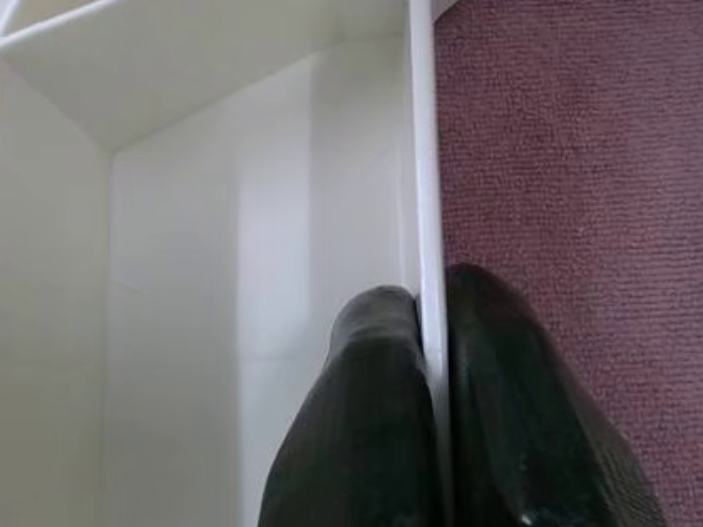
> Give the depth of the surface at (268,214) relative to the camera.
approx. 0.147 metres
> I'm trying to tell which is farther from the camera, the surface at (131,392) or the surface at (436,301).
the surface at (131,392)
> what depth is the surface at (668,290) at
approx. 0.133 metres
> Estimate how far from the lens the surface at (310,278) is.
approx. 0.142 metres
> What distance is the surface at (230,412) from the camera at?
approx. 0.141 metres
